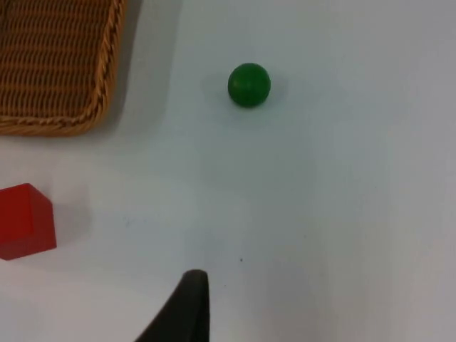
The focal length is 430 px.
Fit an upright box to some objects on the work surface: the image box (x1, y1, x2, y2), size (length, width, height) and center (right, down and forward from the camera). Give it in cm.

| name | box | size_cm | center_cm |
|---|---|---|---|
| green ball | [228, 63, 271, 108] | [4.2, 3.2, 4.0] | [2.2, -8.4, 45.2] |

